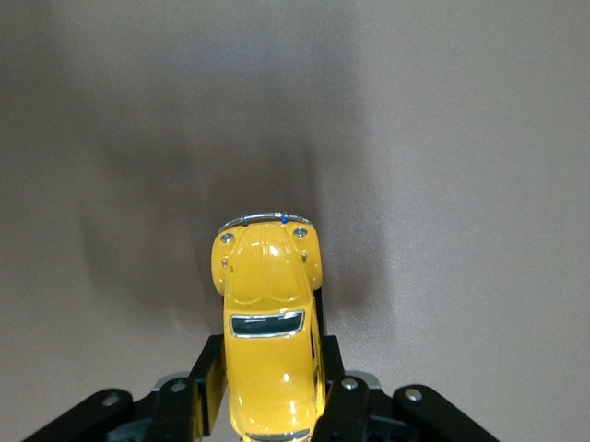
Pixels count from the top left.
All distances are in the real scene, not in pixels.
> Estimate the distance that separates the point at (265, 85) and the point at (247, 58).
1.4 cm
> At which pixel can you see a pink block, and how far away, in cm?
I can't find the pink block in this picture.
> Compute the depth of the point at (101, 421) in camera coordinates.
9.7 cm
> Locate the yellow beetle car and estimate the distance from the camera (cm).
(268, 318), 12.6 cm
